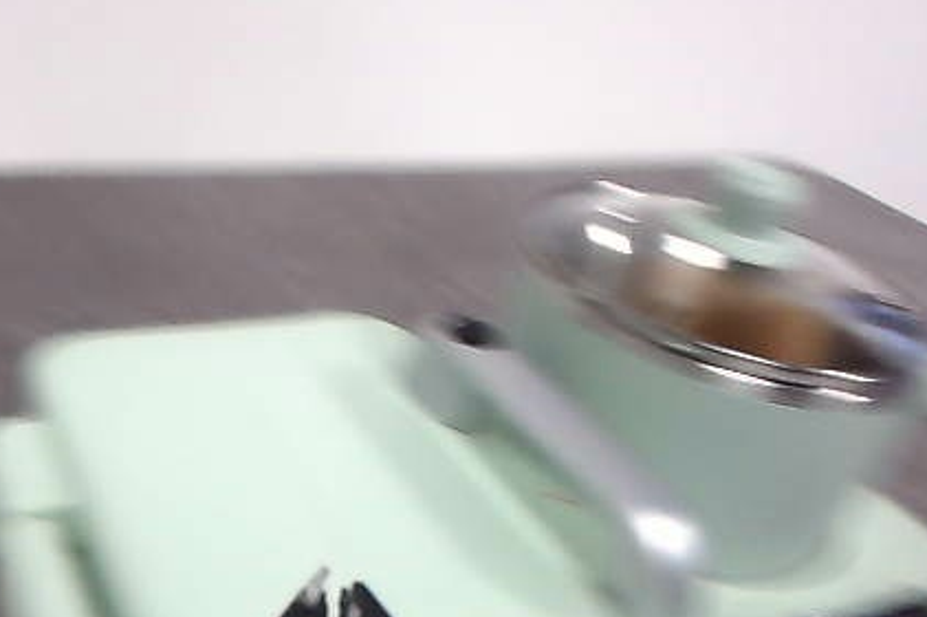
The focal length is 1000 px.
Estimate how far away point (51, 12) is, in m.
0.666
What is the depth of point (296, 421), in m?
0.358
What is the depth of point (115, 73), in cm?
70.9
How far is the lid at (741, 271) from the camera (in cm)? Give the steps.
Physical span ≈ 14.2 cm
Edge pixels: (584, 189), (916, 363)
Apparent span = √((916 − 584)² + (363 − 189)²) = 375 px
Distance = focal length × physical span / apparent span = 1000 × 14.2 / 375 = 37.9 cm
